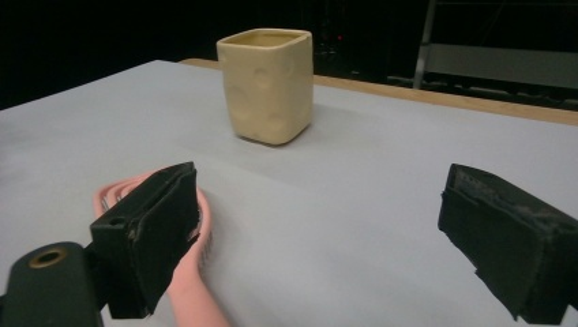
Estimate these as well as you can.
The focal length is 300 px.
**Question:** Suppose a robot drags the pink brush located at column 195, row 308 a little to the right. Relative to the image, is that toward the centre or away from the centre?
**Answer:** Toward the centre

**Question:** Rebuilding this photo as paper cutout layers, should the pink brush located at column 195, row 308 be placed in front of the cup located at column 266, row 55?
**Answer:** Yes

